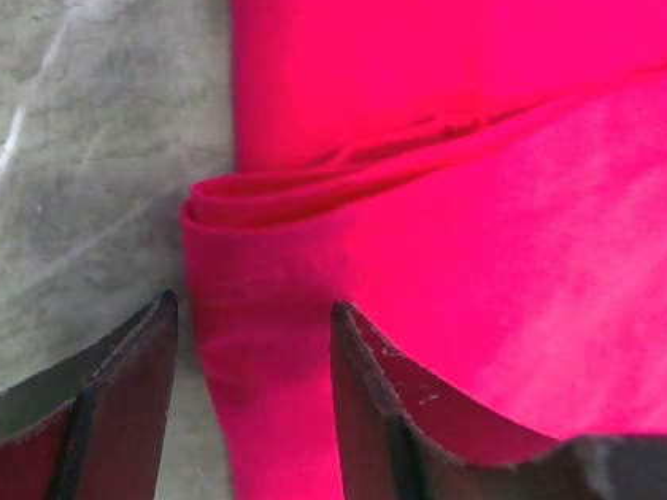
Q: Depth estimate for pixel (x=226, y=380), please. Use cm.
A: 16.2 centimeters.
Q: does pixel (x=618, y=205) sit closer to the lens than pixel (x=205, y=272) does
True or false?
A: False.
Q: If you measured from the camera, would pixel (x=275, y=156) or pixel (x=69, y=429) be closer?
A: Pixel (x=69, y=429).
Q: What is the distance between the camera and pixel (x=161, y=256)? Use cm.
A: 14.6 centimeters.
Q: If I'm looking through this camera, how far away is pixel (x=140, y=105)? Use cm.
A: 13.1 centimeters.
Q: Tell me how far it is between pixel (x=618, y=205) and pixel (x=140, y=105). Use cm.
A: 15.8 centimeters.
